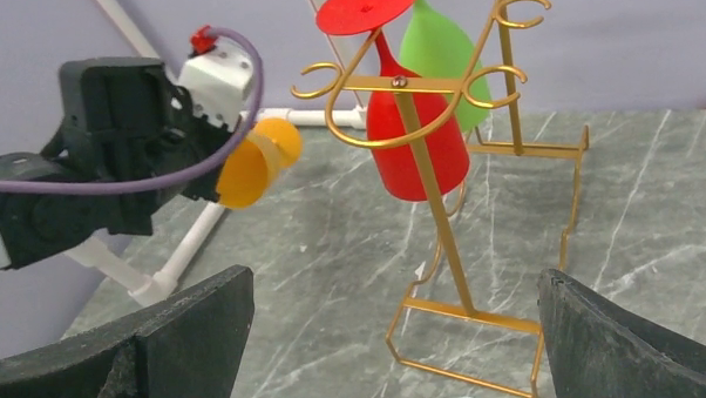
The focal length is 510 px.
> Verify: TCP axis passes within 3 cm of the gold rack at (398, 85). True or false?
False
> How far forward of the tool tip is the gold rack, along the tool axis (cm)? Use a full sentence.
In the gripper's forward direction, the gap from the tips to the gold rack measures 16.7 cm.
